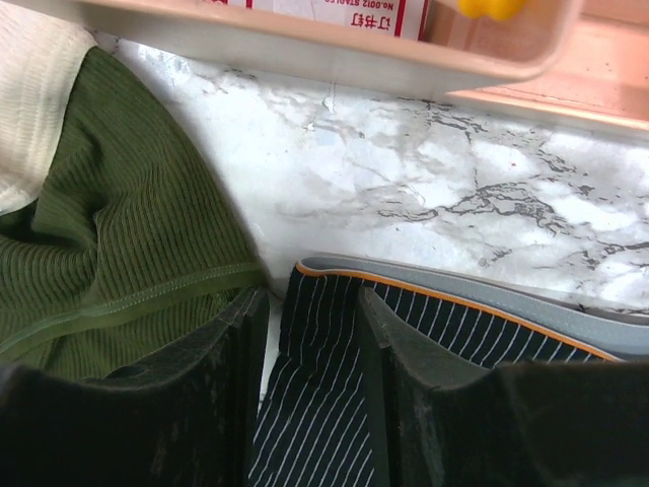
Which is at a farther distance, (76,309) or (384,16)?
(76,309)

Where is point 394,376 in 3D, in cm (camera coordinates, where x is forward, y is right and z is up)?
(7.2, 1.2, -2.4)

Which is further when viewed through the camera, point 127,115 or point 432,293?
point 432,293

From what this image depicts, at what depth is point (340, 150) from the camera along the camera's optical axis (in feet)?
0.447

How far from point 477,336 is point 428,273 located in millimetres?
30

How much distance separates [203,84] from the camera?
5.13 inches

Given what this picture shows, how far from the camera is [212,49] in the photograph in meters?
0.096

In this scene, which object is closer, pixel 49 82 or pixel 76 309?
pixel 49 82

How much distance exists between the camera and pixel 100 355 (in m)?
0.161

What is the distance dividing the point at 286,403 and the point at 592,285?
0.130 meters

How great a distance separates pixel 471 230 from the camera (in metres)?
0.145

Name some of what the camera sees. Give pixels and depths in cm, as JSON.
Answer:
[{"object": "striped briefs", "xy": [325, 407], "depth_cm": 16.6}]

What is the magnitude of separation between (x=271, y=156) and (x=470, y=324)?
0.310 ft

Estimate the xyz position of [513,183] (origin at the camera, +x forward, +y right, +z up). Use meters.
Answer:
(0.139, 0.065, 0.022)

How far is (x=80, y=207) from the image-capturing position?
0.411ft

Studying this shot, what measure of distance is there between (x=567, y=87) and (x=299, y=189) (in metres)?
0.089

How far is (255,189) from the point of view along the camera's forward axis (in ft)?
0.464

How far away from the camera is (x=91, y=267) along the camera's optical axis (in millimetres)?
126
